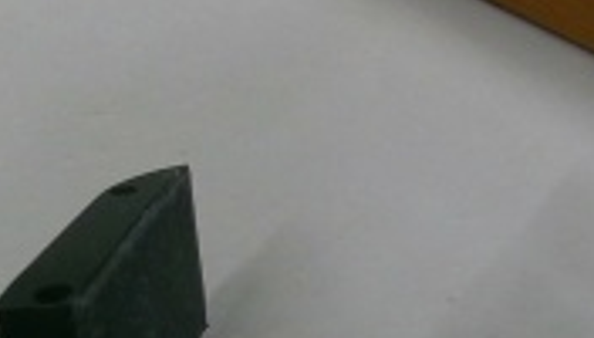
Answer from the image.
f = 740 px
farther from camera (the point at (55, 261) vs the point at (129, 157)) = The point at (129, 157).
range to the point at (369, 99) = 5.2 in.
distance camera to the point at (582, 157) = 4.8 in.
